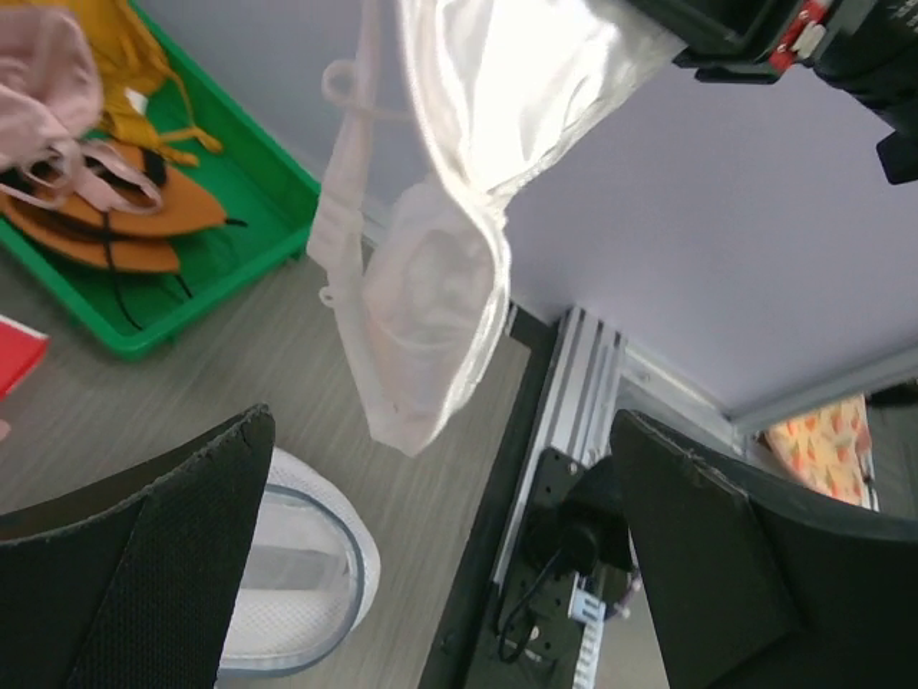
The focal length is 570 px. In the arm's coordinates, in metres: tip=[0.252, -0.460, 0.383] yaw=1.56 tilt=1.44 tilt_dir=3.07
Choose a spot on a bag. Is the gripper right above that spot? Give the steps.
Bag: at (511, 78)
Spot straight below the gripper: (247, 594)
Gap right in the image ≈ 0.006 m
Gap up in the image ≈ 0.104 m
Image right, in the arm's axes = (cos(yaw), sin(yaw)) = (cos(1.56), sin(1.56)) = (0.011, 1.000)
Image up, in the arm's axes = (-sin(yaw), cos(yaw)) = (-1.000, 0.011)
Move = gap right × image right + gap up × image up = 0.006 × (0.011, 1.000) + 0.104 × (-1.000, 0.011) = (-0.104, 0.007) m
New position = tip + move = (0.252, -0.460) + (-0.104, 0.007) = (0.148, -0.453) m
Distance to move = √((-0.104)² + 0.007²) = 0.104 m
Lined up (within 0.02 m)? 0.104 ≥ 0.02, so no
